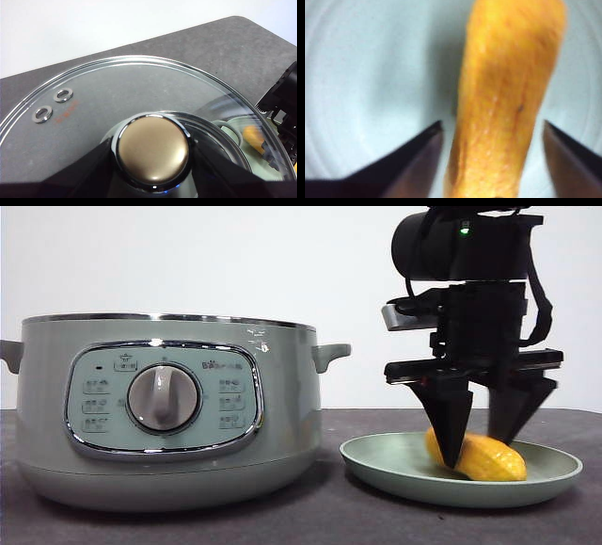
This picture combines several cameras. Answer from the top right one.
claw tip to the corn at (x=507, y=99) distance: 3 centimeters
